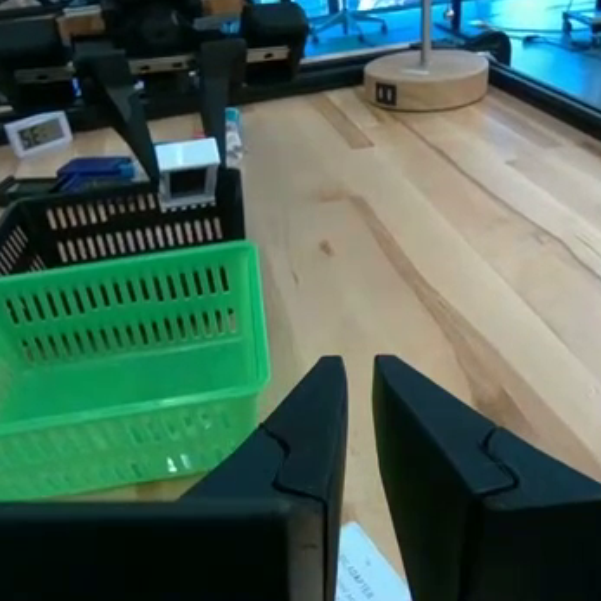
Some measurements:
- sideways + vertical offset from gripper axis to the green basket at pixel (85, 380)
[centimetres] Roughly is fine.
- left: 13 cm, down: 10 cm
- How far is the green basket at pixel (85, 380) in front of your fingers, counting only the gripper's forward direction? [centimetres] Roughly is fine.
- 17 cm
